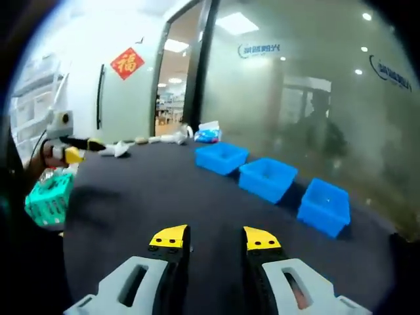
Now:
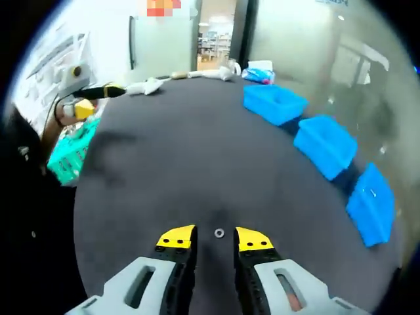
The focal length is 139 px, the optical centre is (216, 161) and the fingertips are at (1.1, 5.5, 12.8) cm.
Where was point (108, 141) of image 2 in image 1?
[89, 195]
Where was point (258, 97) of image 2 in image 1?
[208, 156]
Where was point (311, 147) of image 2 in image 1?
[252, 184]
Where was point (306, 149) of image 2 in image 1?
[249, 186]
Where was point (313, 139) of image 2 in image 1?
[252, 177]
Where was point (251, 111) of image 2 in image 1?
[203, 168]
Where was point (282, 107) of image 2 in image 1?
[227, 160]
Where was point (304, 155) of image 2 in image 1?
[248, 192]
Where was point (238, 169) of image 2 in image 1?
[196, 210]
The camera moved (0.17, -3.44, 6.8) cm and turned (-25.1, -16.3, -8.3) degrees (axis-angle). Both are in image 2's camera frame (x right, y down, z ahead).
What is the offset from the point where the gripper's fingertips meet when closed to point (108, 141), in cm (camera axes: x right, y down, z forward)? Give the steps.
Match in image 1: (89, 195)
Lens distortion: too large to triangulate
Depth ~ 22.0 cm
Right of the camera ~ -22.1 cm
Down from the camera ~ -4.1 cm
From the fingertips = (right, down, depth) - fingertips = (-22.1, -4.1, 22.0) - (1.1, 5.5, 12.8) = (-23.2, -9.6, 9.2) cm
Between the fingers? no
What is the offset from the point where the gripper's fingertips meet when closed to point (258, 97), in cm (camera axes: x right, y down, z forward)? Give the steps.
Match in image 1: (208, 156)
Lens distortion: too large to triangulate
Depth ~ 27.9 cm
Right of the camera ~ 9.6 cm
Down from the camera ~ -14.4 cm
From the fingertips = (right, down, depth) - fingertips = (9.6, -14.4, 27.9) - (1.1, 5.5, 12.8) = (8.5, -19.9, 15.1) cm
Between the fingers? no
